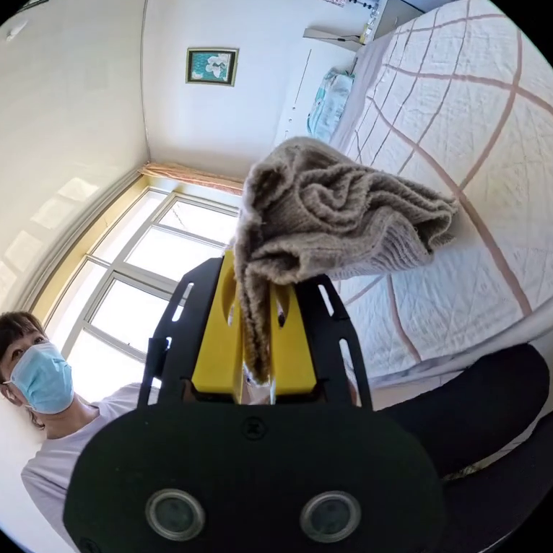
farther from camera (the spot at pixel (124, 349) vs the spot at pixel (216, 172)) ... the spot at pixel (216, 172)
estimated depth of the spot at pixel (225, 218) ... 2.7 m
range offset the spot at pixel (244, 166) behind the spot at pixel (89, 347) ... 1.0 m
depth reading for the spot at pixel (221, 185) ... 2.3 m
